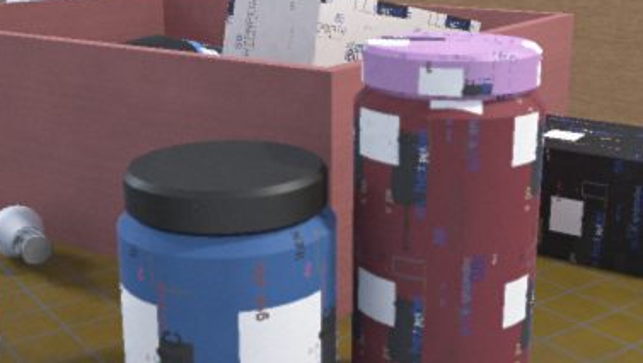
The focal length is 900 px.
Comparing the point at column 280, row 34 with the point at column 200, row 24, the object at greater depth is the point at column 200, row 24.
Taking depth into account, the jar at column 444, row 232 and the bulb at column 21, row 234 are 0.27 m apart.
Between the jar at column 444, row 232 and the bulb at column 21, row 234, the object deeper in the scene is the bulb.
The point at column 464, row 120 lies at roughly 0.28 m from the camera.
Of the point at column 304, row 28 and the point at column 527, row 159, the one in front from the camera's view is the point at column 527, row 159.
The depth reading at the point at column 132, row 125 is 0.47 m.
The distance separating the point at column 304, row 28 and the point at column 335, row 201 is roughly 0.13 m.
